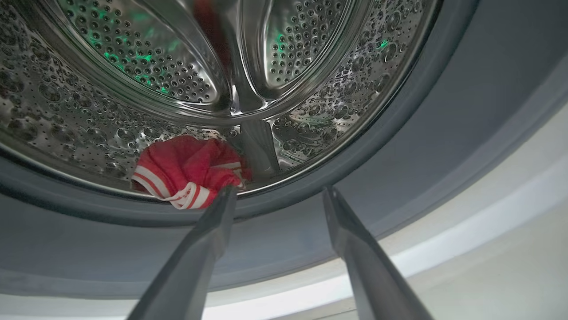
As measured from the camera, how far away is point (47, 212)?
6.11 inches

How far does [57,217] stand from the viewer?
15.8 cm

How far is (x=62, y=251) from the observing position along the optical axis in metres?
0.142

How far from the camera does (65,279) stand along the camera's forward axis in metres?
0.130

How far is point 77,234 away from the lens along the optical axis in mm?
158

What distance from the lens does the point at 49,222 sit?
15.0 cm

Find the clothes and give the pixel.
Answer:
[187,171]
